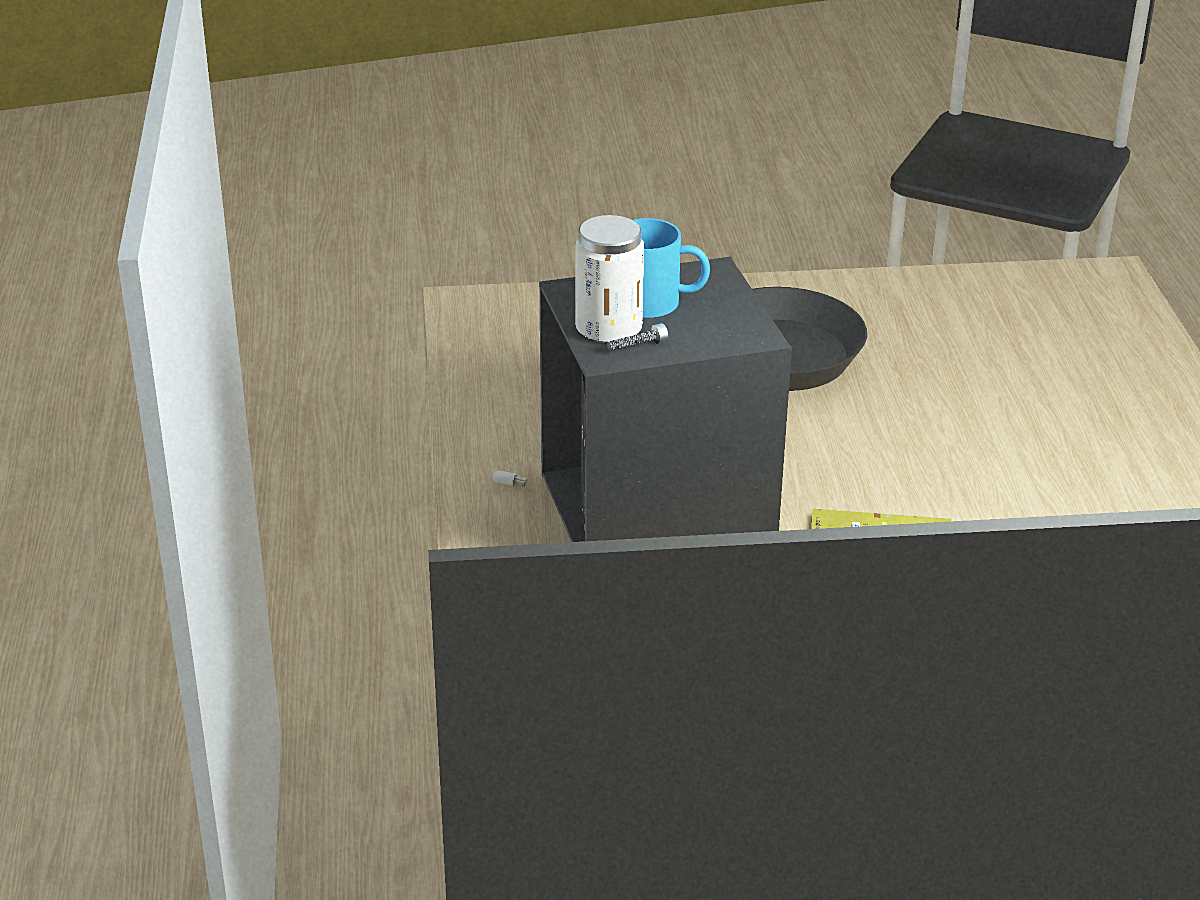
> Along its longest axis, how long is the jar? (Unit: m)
0.15
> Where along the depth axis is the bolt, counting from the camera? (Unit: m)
2.40
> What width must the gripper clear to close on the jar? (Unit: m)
0.08
